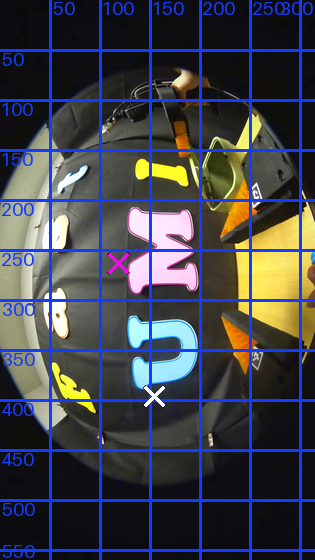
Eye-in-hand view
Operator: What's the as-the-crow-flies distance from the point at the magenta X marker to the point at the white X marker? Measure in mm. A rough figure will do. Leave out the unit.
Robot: 594
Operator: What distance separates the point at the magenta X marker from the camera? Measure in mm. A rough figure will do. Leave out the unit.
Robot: 509
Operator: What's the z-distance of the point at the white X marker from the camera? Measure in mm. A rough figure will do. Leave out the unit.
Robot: 455
